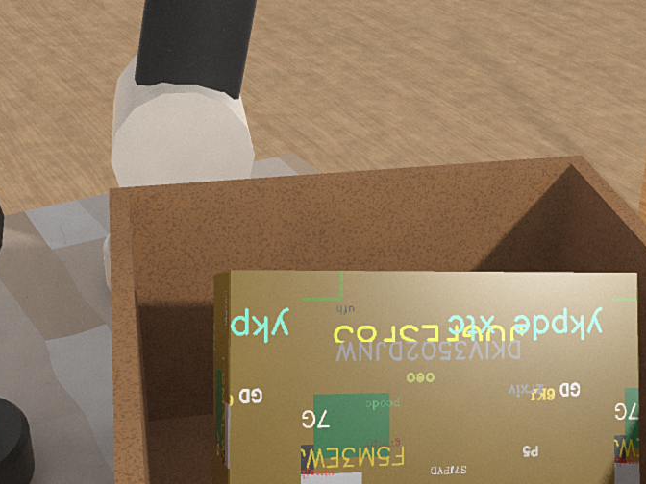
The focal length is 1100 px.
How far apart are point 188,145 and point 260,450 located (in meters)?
0.34

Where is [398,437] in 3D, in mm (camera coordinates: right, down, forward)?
(35, 92, 514)

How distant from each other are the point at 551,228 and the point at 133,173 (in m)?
0.30

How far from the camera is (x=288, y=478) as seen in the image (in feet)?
1.65

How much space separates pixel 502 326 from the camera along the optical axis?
1.733 ft

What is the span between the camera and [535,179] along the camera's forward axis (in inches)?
27.40

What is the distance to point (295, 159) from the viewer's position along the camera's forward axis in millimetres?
1110

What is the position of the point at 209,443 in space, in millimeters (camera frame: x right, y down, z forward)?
(-74, 130, 711)

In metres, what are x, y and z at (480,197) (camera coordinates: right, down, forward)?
(0.100, -0.028, 0.695)

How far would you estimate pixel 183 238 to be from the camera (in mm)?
672

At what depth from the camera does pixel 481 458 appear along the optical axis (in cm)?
52.2

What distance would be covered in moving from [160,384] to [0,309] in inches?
8.06

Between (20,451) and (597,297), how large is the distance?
0.35 metres

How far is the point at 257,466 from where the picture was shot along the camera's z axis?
499 mm

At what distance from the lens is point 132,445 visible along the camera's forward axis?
44.9cm

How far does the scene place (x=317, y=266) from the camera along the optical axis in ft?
2.29

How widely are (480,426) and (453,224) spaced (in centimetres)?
20.4

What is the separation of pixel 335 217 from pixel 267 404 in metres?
0.20
